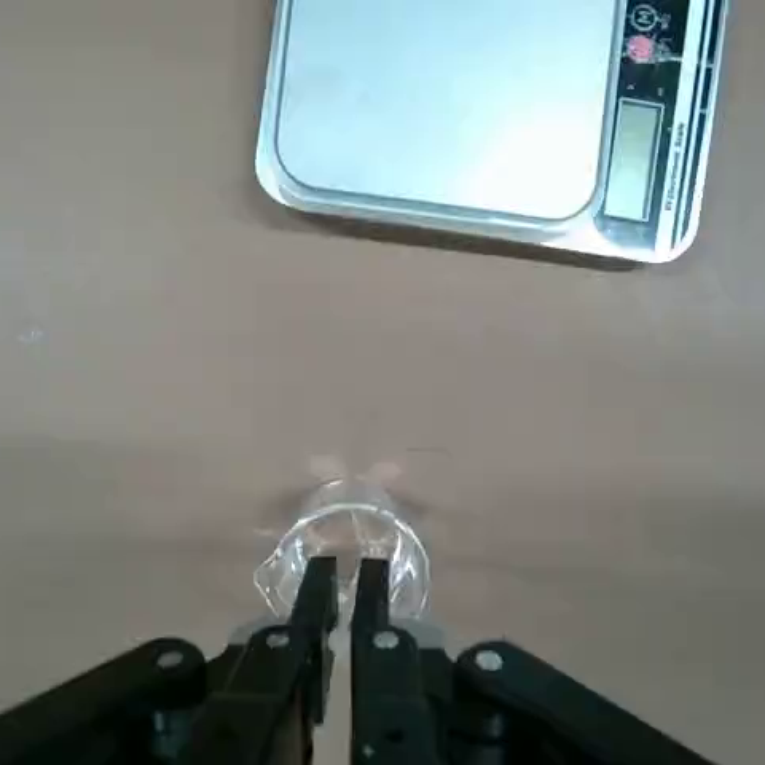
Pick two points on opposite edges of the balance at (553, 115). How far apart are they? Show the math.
Real size ≈ 20.2 cm
Opposite edges: (264, 79), (712, 135)
Apparent size = √((712 - 264)² + (135 - 79)²) = 451 px
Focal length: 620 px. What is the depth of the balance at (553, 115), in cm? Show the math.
Depth = focal length × real size / apparent size = 620 × 20.2 / 451 = 27.8 cm
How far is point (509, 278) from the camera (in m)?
0.299
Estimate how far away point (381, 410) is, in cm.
29.7
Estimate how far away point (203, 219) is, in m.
0.290
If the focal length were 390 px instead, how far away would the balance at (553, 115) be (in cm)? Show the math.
Depth = focal length × real size / apparent size = 390 × 20.2 / 451 = 17.5 cm
